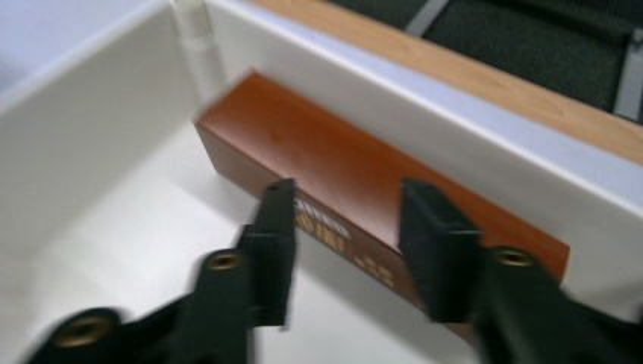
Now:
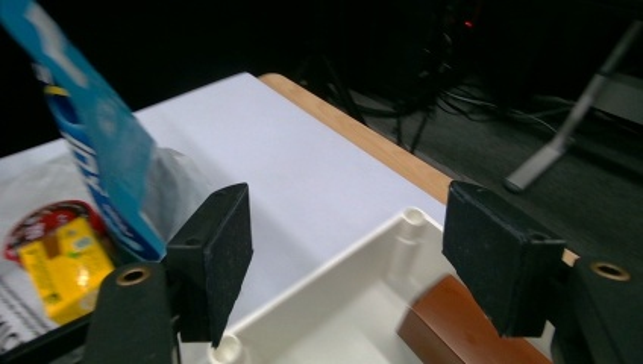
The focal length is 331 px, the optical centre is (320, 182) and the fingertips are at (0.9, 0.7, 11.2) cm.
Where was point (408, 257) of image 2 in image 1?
[212, 71]
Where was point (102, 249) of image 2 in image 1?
out of view
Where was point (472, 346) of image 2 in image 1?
[276, 146]
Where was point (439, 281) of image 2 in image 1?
[238, 81]
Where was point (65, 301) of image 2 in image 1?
out of view
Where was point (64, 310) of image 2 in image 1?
out of view
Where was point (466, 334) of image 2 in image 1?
[269, 132]
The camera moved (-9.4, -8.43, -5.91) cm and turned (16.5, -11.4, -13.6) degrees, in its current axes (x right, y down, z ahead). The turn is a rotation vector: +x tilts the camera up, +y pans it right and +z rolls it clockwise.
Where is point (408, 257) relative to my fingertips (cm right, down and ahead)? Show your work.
Match in image 1: (212, 71)
Lens distortion: small
With the camera's turn undone = (212, 71) rotated by (-16.5, 11.4, 13.6) degrees = (301, 159)
Parallax in x = 301 - 408 = -107 px
Pixels from centre = 301 - 320 = -19 px
Depth = (focal length · move right - pixels from centre · move ahead) / parallax = (331 · (-9.4) - (-19) · (-5.91)) / (-107) = (-3111.4 - 112.29) / (-107) = -3223.69 / (-107) = 30.1 cm
Right of the camera = (x - centre x) · depth / focal length = (408 - 320) · 30.1 / 331 = 8.0 cm
Down from the camera = (y - centre y) · depth / focal length = (257 - 182) · 30.1 / 331 = 6.8 cm
Offset = (right, down, depth) - fingertips = (8.0, 6.8, 30.1) - (0.9, 0.7, 11.2) = (7.1, 6.1, 18.9) cm
If I closed now, would that point be between the fingertips? no
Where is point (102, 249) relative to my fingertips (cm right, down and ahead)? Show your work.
Match in image 1: out of view, so can't triangulate
Estimated depth ≈ 22.0 cm
Right of the camera ≈ -14.7 cm
Down from the camera ≈ 4.5 cm
Offset = (right, down, depth) - fingertips = (-14.7, 4.5, 22.0) - (0.9, 0.7, 11.2) = (-15.6, 3.8, 10.8) cm
If I closed now, would that point be between the fingertips? no
